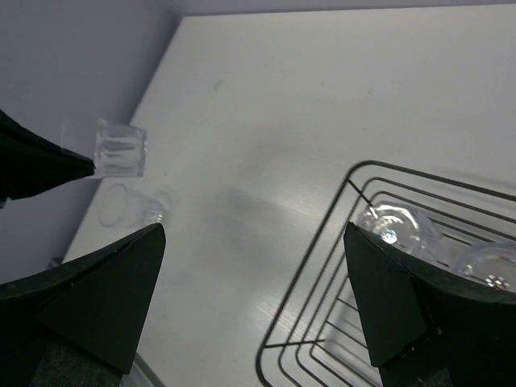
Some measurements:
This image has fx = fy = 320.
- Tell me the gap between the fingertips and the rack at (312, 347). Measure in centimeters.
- The rack at (312, 347) is located 32 centimeters from the end effector's fingertips.
